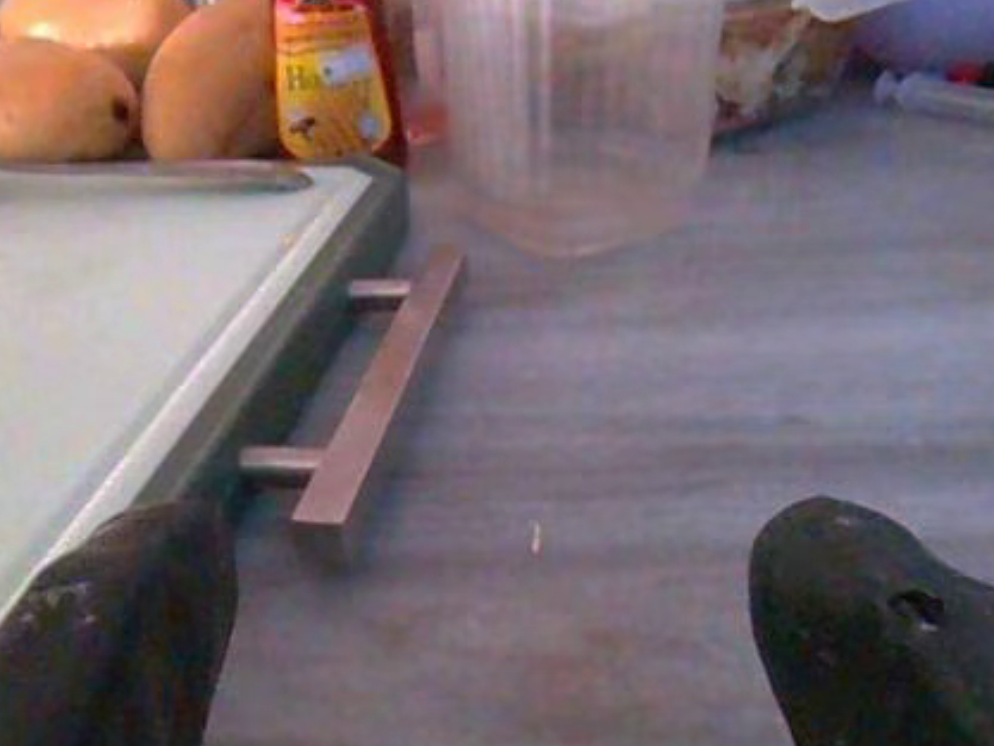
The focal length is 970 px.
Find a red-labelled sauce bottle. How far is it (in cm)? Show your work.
Position in the image: (330, 58)
Edge pixels: (276, 51), (390, 44)
Span in pixels = √((390 - 276)² + (51 - 44)²) = 114 px
Real span ≈ 4.3 cm
Depth = focal length · real span / span in pixels = 970 · 4.3 / 114 = 36.6 cm
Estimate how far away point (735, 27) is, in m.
0.367
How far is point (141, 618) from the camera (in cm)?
7.4
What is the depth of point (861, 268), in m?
0.289
